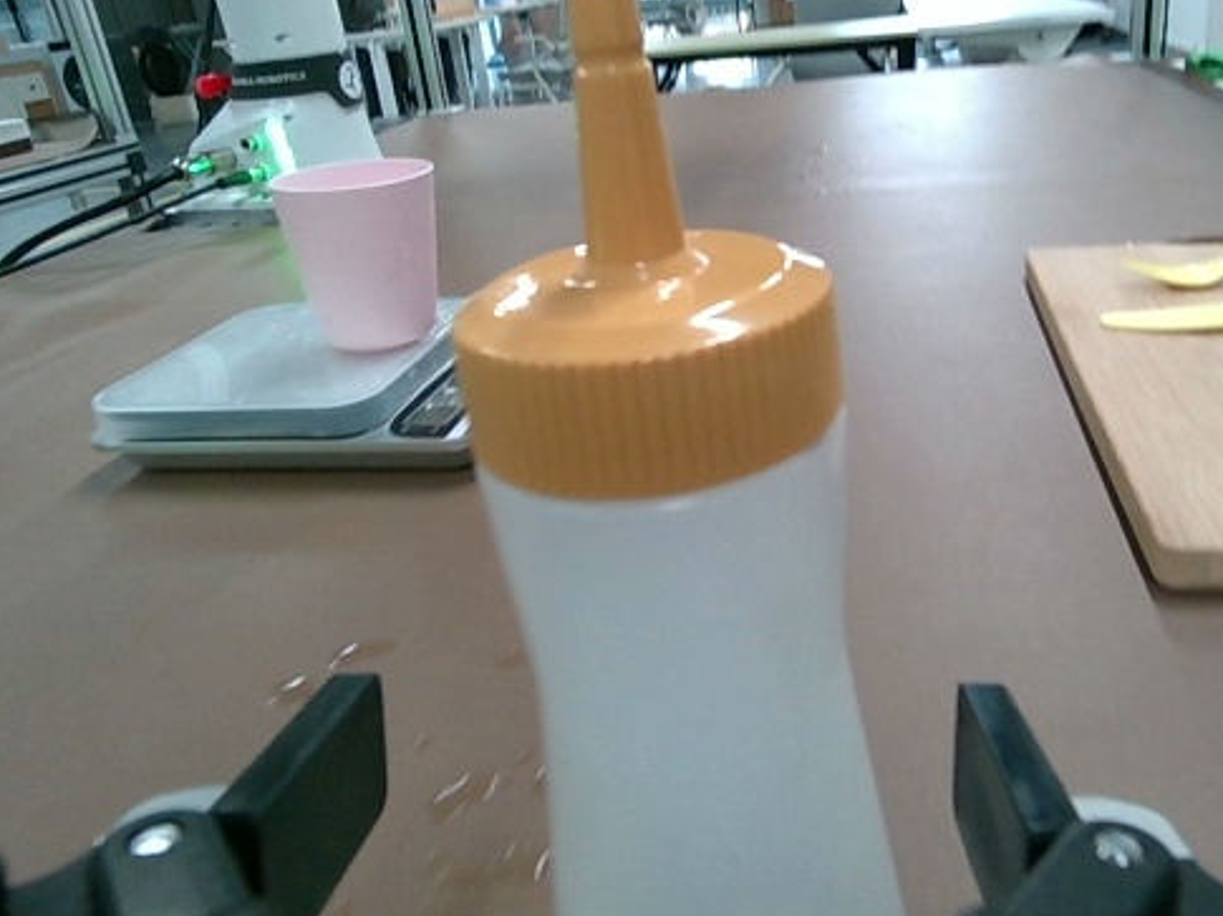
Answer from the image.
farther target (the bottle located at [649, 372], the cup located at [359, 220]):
The cup
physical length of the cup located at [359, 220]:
3.8 inches
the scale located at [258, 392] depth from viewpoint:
17.5 inches
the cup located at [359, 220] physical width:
2.5 inches
